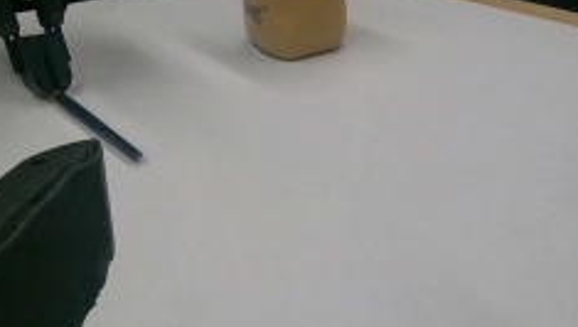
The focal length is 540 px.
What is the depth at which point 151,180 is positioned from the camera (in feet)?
0.868

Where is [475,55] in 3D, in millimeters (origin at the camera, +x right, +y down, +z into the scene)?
(135, -78, 376)

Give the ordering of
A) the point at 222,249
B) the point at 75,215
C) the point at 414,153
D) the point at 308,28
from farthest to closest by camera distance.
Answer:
1. the point at 308,28
2. the point at 414,153
3. the point at 222,249
4. the point at 75,215

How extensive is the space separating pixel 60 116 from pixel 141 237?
14.4 cm

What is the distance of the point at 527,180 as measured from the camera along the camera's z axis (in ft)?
0.800

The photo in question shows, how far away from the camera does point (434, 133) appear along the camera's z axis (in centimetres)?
28.6

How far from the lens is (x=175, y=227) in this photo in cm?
23.2

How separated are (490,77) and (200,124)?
7.48 inches

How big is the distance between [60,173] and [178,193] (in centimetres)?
18.0

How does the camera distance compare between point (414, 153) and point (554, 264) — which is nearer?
point (554, 264)

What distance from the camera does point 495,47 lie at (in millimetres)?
385

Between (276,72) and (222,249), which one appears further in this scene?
(276,72)

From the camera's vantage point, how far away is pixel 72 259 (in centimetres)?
7.8

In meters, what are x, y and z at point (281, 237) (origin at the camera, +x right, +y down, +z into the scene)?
(-0.003, 0.030, 0.223)

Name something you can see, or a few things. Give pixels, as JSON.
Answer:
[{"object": "pen", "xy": [99, 129]}]

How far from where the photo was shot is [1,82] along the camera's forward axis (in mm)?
383

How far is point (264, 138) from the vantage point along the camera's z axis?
0.964ft

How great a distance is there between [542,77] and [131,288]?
0.921 feet
